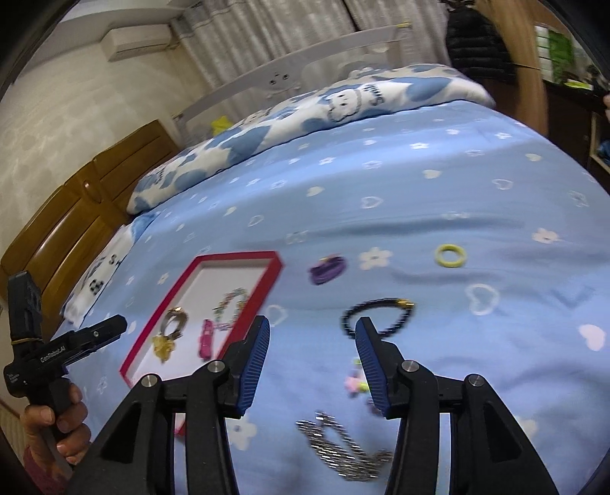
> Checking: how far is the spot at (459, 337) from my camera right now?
Approx. 177 millimeters
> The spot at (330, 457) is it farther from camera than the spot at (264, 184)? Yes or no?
No
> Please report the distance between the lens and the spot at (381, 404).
Approx. 68 millimeters
